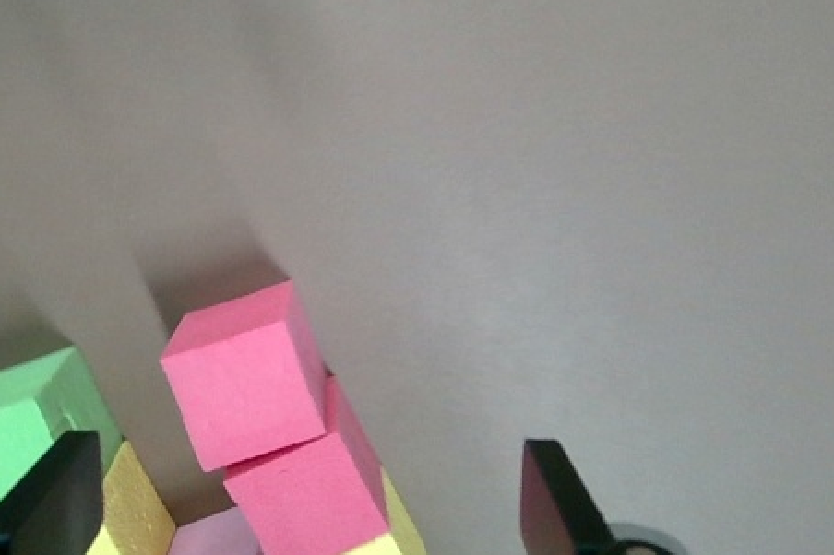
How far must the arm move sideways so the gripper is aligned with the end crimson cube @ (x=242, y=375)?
left: 4 cm
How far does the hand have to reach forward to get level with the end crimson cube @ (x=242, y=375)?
about 15 cm
